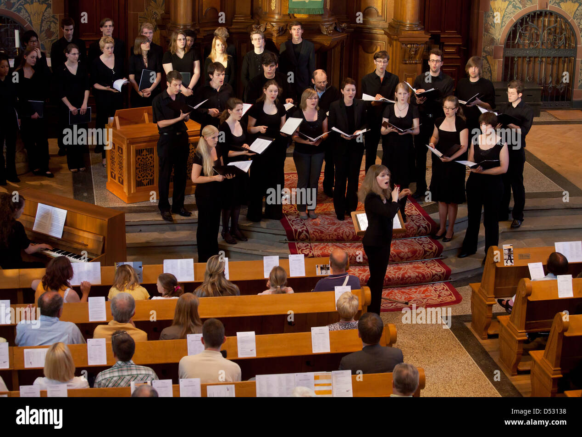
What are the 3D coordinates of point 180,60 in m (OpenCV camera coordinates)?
(-1.29, -1.83, 9.16)

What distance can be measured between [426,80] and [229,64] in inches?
87.9

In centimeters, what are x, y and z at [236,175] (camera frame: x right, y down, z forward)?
(-50, -40, 733)

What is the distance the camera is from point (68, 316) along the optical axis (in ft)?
18.0

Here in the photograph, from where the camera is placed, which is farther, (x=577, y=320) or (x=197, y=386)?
(x=577, y=320)

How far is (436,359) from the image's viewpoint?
6.30 meters

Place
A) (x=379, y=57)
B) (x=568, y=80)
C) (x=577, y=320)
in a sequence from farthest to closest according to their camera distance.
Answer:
(x=568, y=80) > (x=379, y=57) > (x=577, y=320)

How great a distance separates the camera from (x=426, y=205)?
856 cm

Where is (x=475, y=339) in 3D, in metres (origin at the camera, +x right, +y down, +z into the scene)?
(1.56, 1.02, 6.65)

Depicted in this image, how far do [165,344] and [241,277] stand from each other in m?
1.40

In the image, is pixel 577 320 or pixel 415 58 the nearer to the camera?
pixel 577 320

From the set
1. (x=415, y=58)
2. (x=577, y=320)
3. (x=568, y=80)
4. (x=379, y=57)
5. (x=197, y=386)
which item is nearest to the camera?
(x=197, y=386)

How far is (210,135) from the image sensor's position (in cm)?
684

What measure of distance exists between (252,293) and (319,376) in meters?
1.87

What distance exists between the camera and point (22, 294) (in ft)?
20.0

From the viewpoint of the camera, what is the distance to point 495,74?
40.1 feet

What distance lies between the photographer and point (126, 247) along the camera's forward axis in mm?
7766

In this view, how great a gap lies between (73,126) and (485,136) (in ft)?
15.7

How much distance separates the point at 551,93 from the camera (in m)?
12.6

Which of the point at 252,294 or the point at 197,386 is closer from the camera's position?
the point at 197,386

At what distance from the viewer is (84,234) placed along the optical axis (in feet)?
22.6

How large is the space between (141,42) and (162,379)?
18.2 feet

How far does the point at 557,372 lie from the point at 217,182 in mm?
3265
